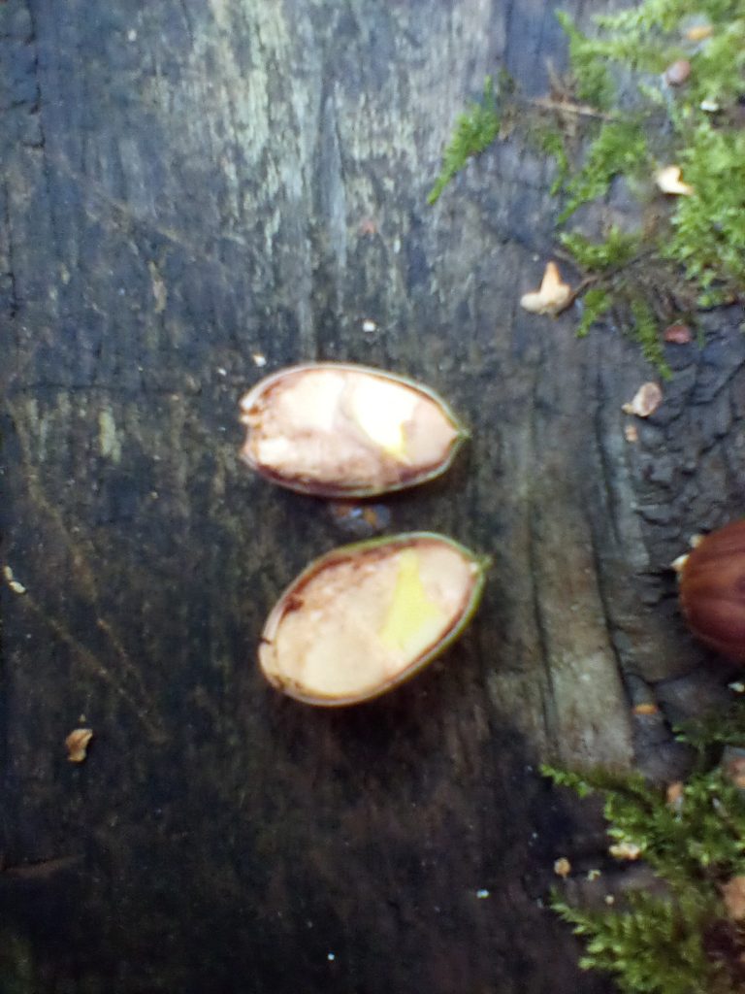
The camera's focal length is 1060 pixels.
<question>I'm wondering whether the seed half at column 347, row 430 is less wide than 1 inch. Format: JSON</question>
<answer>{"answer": true}</answer>
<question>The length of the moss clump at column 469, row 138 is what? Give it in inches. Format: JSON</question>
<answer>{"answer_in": 0.6}</answer>
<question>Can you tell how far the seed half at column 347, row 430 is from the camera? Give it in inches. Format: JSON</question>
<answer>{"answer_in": 4.9}</answer>
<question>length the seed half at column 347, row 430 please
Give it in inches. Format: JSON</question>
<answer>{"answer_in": 1.0}</answer>
